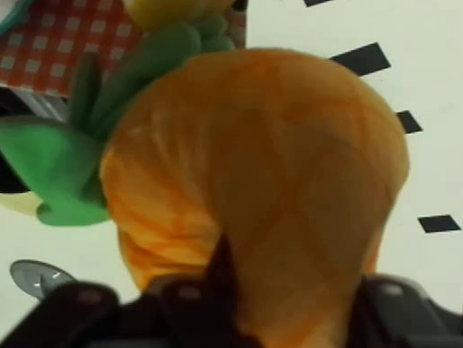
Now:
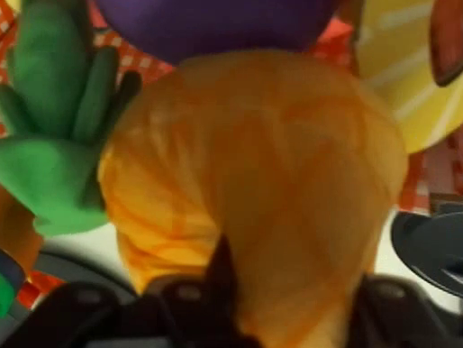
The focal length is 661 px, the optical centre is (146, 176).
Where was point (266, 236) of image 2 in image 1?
moved
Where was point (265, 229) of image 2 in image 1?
moved
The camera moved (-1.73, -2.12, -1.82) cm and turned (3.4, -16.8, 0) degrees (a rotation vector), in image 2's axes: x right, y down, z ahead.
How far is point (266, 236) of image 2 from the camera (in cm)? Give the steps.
In image 1: it moved, so can't triangulate
Estimated depth ≈ 12.9 cm
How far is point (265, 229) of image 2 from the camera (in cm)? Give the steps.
In image 1: it moved, so can't triangulate
Estimated depth ≈ 13.0 cm
